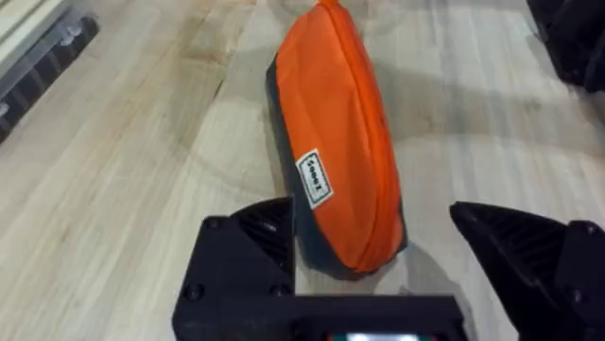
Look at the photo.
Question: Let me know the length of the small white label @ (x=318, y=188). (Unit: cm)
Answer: Approximately 3.4cm.

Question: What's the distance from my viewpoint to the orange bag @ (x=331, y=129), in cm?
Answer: Approximately 21.9cm.

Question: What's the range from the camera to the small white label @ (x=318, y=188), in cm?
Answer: Approximately 22.3cm.

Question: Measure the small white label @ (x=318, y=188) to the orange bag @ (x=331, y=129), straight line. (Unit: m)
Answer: Approximately 0.039m.

